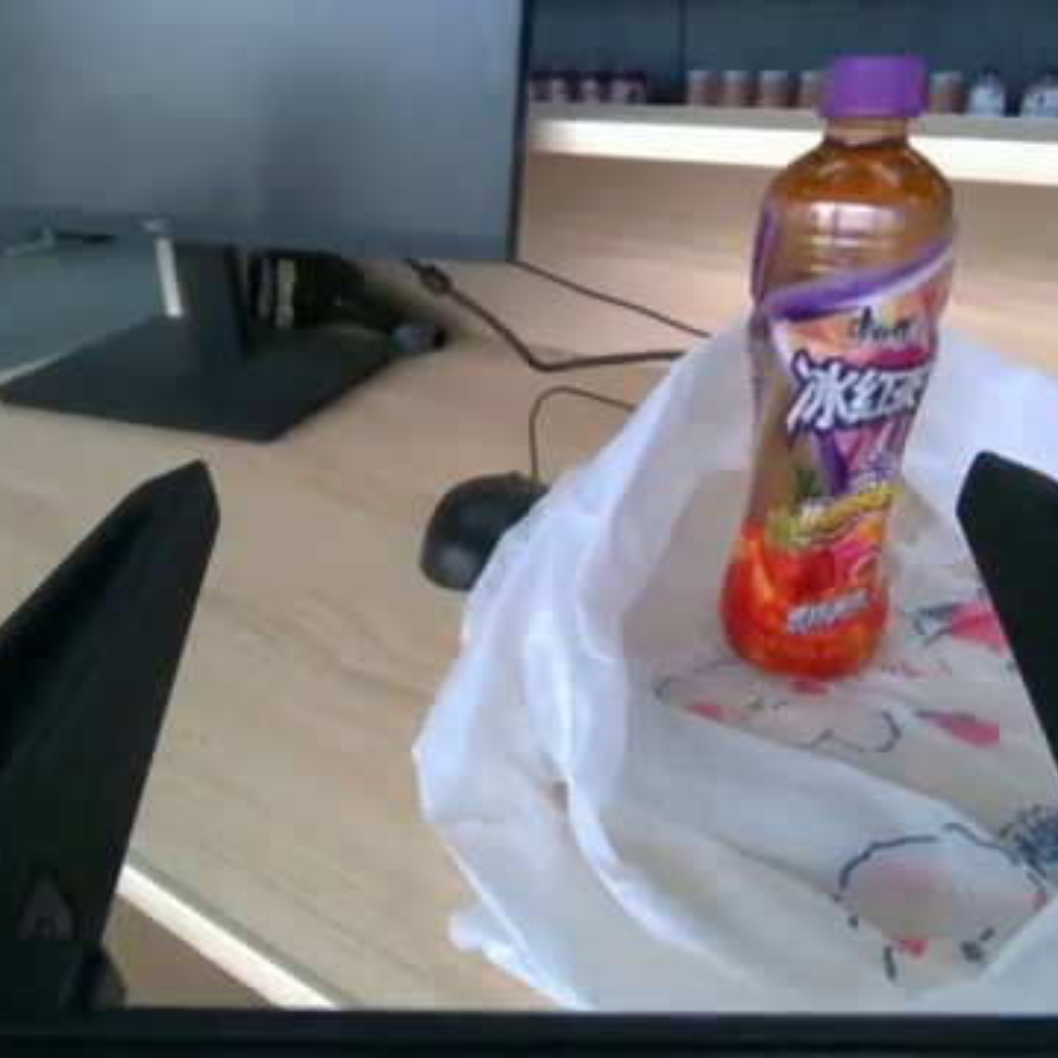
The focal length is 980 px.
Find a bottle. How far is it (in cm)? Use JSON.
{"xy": [853, 260], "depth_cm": 30.5}
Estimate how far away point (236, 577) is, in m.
0.47
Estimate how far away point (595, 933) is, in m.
0.25
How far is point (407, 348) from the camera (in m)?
0.72
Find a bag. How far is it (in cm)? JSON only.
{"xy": [747, 839], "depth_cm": 29.7}
